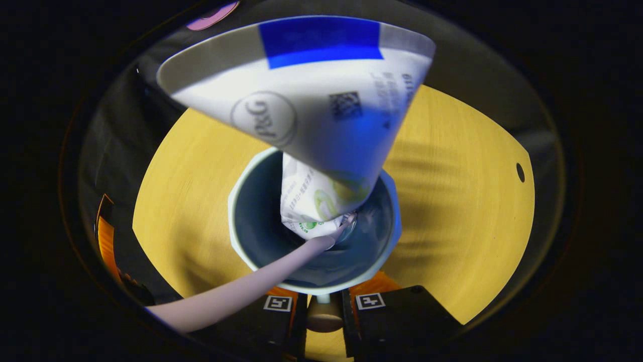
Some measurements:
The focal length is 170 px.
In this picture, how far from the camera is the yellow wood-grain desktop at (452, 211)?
About 18.1 cm.
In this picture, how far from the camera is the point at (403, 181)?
About 20.7 cm.
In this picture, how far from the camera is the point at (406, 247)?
About 17.9 cm.
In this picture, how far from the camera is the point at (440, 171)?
About 20.2 cm.
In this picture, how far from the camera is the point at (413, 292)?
About 5.9 cm.
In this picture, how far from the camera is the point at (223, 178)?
About 24.0 cm.
